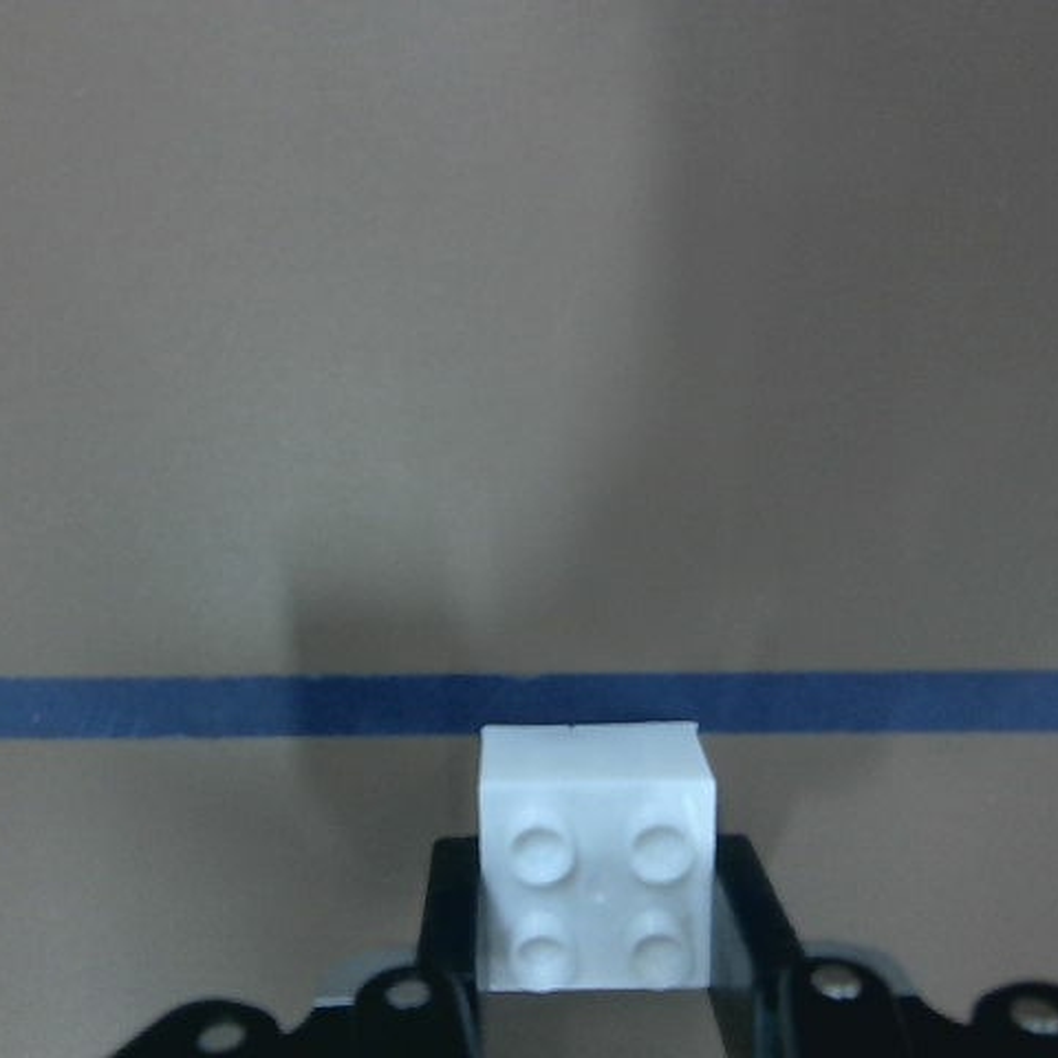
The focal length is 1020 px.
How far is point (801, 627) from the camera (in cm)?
17.1
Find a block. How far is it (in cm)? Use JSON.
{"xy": [600, 810], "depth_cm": 14.0}
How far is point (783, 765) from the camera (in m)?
0.176
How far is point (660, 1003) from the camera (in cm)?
18.9
